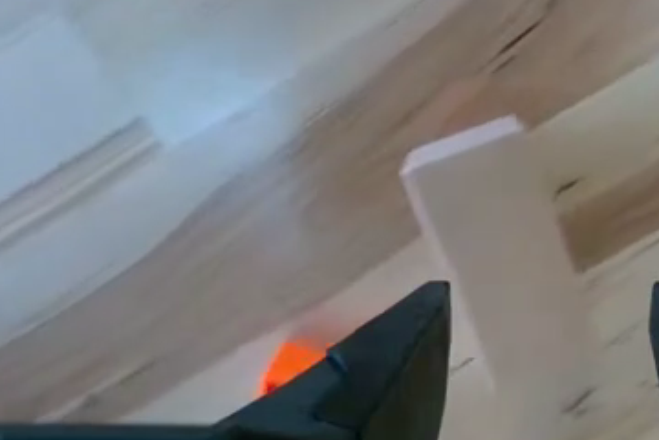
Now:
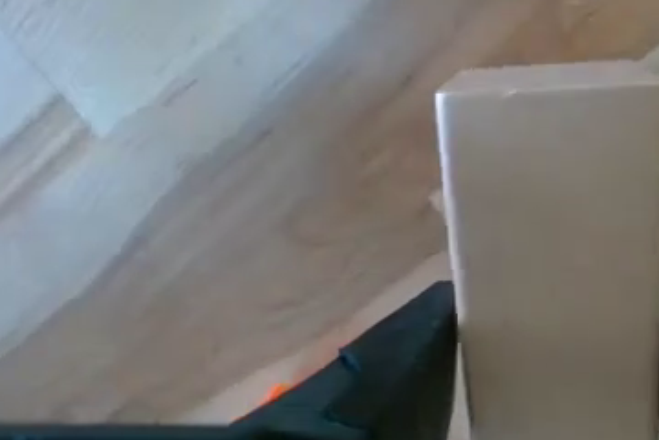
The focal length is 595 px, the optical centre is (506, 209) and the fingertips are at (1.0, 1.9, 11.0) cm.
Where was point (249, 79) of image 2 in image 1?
[289, 116]
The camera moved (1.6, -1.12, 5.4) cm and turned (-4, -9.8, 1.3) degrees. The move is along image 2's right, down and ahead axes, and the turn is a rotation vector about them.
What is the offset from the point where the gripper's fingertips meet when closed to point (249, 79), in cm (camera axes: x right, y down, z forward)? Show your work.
In image 1: (289, 116)
Lens distortion: small
With the camera's turn undone = (289, 116) rotated by (4, 9.8, -1.3) degrees = (394, 82)
Disparity in x = 394 - 249 = 145 px
Pixels from centre = 394 - 506 = -112 px
Depth = (focal length × move right - pixels from centre × move ahead) / disparity = (595 × 1.6 - (-112) × 5.4) / 145 = (952 - (-604.8)) / 145 = 1556.8 / 145 = 10.7 cm
Right of the camera = (x - centre x) × depth / focal length = (249 - 506) × 10.7 / 595 = -4.6 cm
Down from the camera = (y - centre y) × depth / focal length = (79 - 209) × 10.7 / 595 = -2.3 cm
Offset = (right, down, depth) - fingertips = (-4.6, -2.3, 10.7) - (1.0, 1.9, 11.0) = (-5.6, -4.2, -0.3) cm
Between the fingers? no
